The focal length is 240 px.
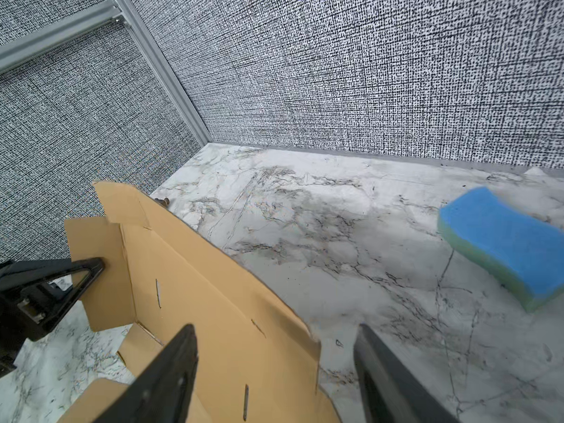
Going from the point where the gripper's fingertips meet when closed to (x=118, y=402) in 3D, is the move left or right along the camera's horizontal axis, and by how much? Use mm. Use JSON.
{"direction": "left", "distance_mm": 38}

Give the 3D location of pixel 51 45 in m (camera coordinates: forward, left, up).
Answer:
(0.519, 0.529, 0.358)

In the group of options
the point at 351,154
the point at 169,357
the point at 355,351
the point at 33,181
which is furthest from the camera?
the point at 33,181

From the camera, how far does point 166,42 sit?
2.043 feet

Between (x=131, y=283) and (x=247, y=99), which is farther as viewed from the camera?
(x=247, y=99)

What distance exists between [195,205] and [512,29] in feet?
1.86

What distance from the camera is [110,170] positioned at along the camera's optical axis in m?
0.67

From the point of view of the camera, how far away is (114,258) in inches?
10.55

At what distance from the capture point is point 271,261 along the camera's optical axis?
0.36 metres

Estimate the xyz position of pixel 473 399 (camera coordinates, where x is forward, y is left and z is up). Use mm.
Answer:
(193, -149, -138)

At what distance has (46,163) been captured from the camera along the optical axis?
57.2 cm

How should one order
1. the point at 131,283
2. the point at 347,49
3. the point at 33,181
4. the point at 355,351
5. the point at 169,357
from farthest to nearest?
the point at 33,181
the point at 347,49
the point at 131,283
the point at 355,351
the point at 169,357

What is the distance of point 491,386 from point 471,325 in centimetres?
4.3

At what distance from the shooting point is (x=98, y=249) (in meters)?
0.26

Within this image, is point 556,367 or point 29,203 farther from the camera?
point 29,203

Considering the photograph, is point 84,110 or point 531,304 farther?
point 84,110

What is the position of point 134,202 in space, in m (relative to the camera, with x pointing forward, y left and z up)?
(0.210, 0.133, 0.008)

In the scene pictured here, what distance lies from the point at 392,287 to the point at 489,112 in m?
0.26

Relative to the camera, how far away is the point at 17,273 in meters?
0.23

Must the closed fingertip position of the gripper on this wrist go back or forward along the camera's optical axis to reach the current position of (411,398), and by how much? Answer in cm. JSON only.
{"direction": "back", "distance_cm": 3.4}

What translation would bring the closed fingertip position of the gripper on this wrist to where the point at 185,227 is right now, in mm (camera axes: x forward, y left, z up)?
(70, 65, 37)

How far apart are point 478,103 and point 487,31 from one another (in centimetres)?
8.0

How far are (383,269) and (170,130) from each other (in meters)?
0.75

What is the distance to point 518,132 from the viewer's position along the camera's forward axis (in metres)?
0.31

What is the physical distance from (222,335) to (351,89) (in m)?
0.40

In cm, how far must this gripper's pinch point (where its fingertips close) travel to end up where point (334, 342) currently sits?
18.9

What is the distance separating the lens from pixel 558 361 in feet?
0.62
